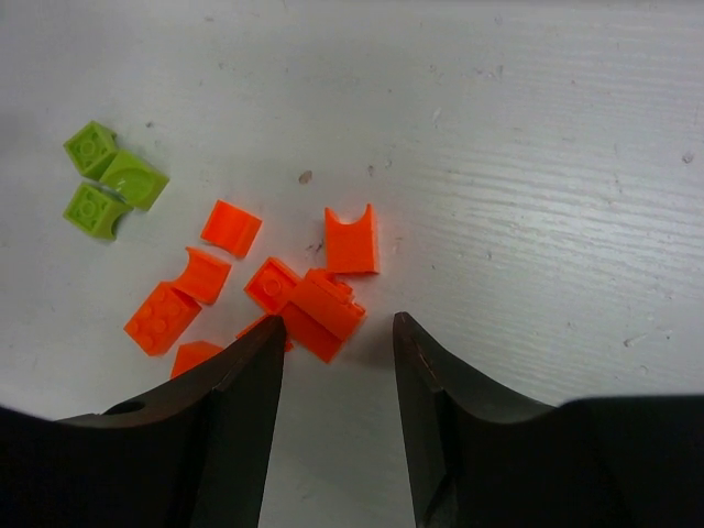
[request] The orange-red lego at (231, 230) right of the gripper?
1. No
2. Yes
[reply] 1
[request] Is the lime green lego at (94, 211) sitting left or right of the fingertips?
1. right
2. left
[reply] 2
[request] Forward gap along the tool axis between gripper tips and the orange-red lego at (231, 230)?
1. 9.4 centimeters
2. 5.5 centimeters
3. 3.2 centimeters
4. 16.0 centimeters
[reply] 3
